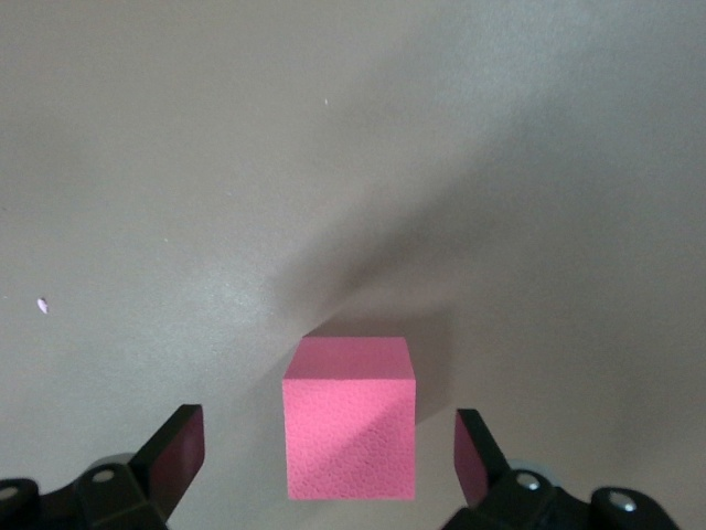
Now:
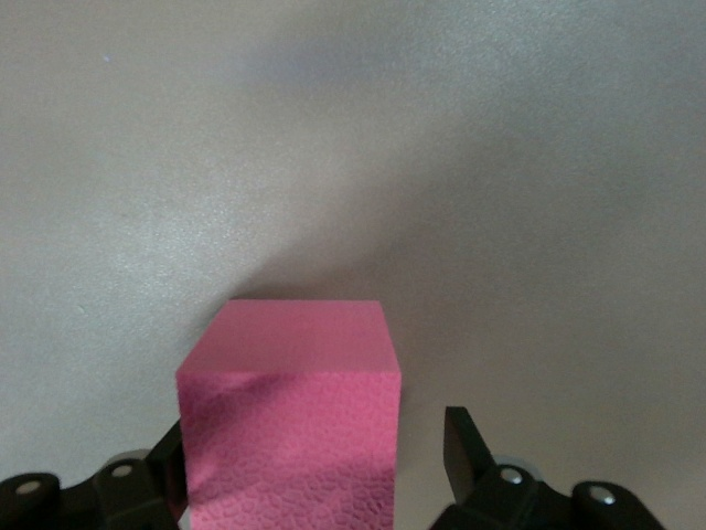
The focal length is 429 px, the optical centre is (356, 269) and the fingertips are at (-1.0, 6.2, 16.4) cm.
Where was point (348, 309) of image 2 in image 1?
[382, 342]
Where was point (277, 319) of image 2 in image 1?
[339, 348]
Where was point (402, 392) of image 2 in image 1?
[418, 392]
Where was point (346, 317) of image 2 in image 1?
[382, 347]
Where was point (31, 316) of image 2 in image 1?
[186, 354]
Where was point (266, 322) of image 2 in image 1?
[333, 350]
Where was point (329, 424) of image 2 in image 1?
[372, 412]
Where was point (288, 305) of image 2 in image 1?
[344, 339]
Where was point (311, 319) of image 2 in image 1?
[359, 348]
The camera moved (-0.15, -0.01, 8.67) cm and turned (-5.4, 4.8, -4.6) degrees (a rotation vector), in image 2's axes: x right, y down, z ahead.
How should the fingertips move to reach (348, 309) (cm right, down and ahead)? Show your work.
Same point in image 1: (382, 342)
Lens distortion: small
Corrected for the turn = (382, 342) rotated by (5.4, -4.8, 4.6) degrees = (342, 301)
Parallax in y = 301 - 309 = -8 px, too small to triangulate
Estimated depth ≈ 16.0 cm
Right of the camera = (x - centre x) · depth / focal length = (348 - 356) · 16.0 / 429 = -0.3 cm
Down from the camera = (y - centre y) · depth / focal length = (309 - 269) · 16.0 / 429 = 1.5 cm
From the fingertips = (right, down, depth) - fingertips = (-0.3, 1.5, 16.0) - (-1.0, 6.2, 16.4) = (0.7, -4.7, -0.4) cm
Between the fingers? no
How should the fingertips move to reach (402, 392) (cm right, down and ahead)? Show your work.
Same point in image 1: (418, 392)
Lens distortion: small
Corrected for the turn = (418, 392) rotated by (5.4, -4.8, 4.6) degrees = (373, 352)
Parallax in y = 352 - 392 = -40 px
Pixels from centre = 352 - 269 = 83 px
Depth = (focal length · move down - pixels from centre · move ahead) / parallax = (429 · (-0.01) - 83 · 8.67) / (-40) = (-4.29 - 719.61) / (-40) = -723.9 / (-40) = 18.1 cm
Right of the camera = (x - centre x) · depth / focal length = (402 - 356) · 18.1 / 429 = 1.9 cm
Down from the camera = (y - centre y) · depth / focal length = (392 - 269) · 18.1 / 429 = 5.2 cm
From the fingertips = (right, down, depth) - fingertips = (1.9, 5.2, 18.1) - (-1.0, 6.2, 16.4) = (2.9, -1.0, 1.7) cm
Between the fingers? no
